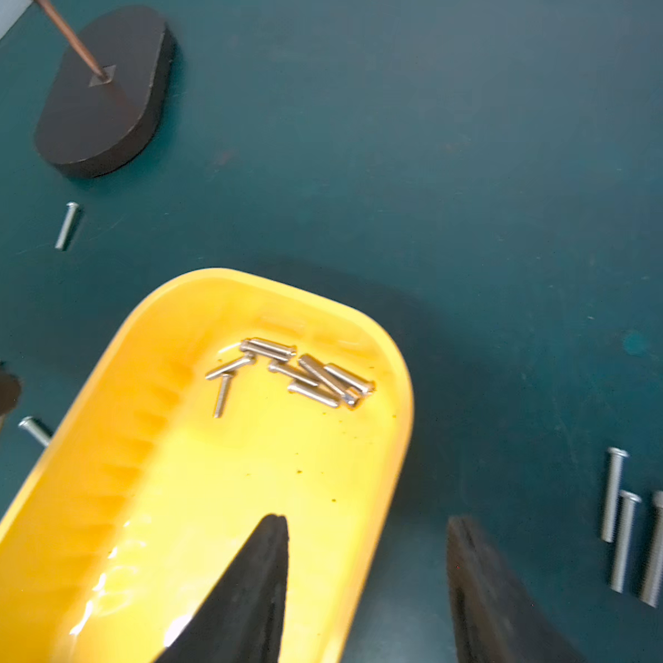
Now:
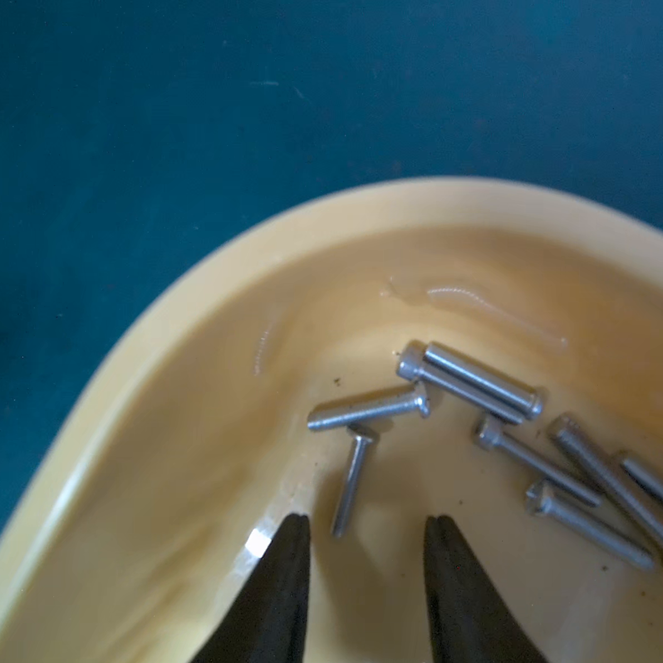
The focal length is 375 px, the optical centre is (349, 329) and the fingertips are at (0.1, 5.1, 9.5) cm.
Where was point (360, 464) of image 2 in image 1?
[226, 387]
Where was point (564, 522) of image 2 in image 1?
[303, 394]
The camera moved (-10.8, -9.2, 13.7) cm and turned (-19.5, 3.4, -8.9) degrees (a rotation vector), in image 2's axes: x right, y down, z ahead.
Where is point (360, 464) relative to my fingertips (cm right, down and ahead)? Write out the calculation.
In image 1: (226, 387)
Lens distortion: small
Corrected for the turn = (226, 387) rotated by (19.5, -3.4, 8.9) degrees = (201, 236)
Shift in y = 236 − 464 = -228 px
Pixels from centre = 236 − 329 = -93 px
Depth = (focal length × move down − pixels from centre × move ahead) ÷ shift = (375 × (-9.2) − (-93) × 13.7) ÷ (-228) = (-3450 − (-1274.1)) ÷ (-228) = -2175.9 ÷ (-228) = 9.5 cm
Right of the camera ≈ 0.3 cm
Down from the camera ≈ 3.2 cm
Offset = (right, down, depth) − fingertips = (0.3, 3.2, 9.5) − (0.1, 5.1, 9.5) = (0.2, -1.9, 0.0) cm
Would the fingertips close on that exact spot? maybe
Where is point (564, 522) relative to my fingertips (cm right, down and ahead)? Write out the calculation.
In image 1: (303, 394)
Lens distortion: small
Corrected for the turn = (303, 394) rotated by (19.5, -3.4, 8.9) degrees = (280, 256)
Shift in x = 280 − 564 = -284 px
Pixels from centre = 280 − 349 = -69 px
Depth = (focal length × move right − pixels from centre × move ahead) ÷ shift = (375 × (-10.8) − (-69) × 13.7) ÷ (-284) = (-4050 − (-945.3)) ÷ (-284) = -3104.7 ÷ (-284) = 10.9 cm
Right of the camera ≈ 6.3 cm
Down from the camera ≈ 5.2 cm
Offset = (right, down, depth) − fingertips = (6.3, 5.2, 10.9) − (0.1, 5.1, 9.5) = (6.2, 0.1, 1.4) cm
Would the fingertips close on that exact spot? no
